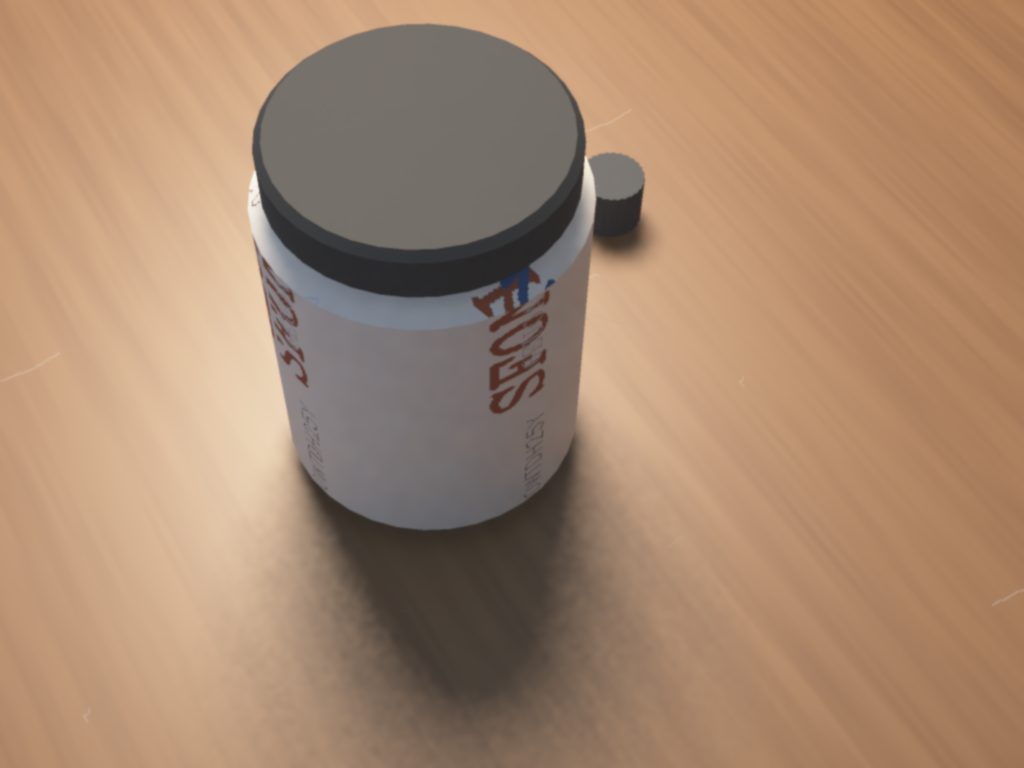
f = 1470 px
Estimate the real-world distance between the cap at pixel [616, 193] and the jar at pixel [425, 269].
A) 14.7 centimetres
B) 54.9 centimetres
C) 28.4 centimetres
D) 7.6 centimetres
Answer: A
What is the distance between the camera and the jar at pixel [425, 269]?
A) 51.9 centimetres
B) 30.0 centimetres
C) 17.4 centimetres
D) 89.9 centimetres
Answer: B
Checking: how far is the cap at pixel [616, 193] from my camera right now?
A) 28.1 centimetres
B) 43.5 centimetres
Answer: B
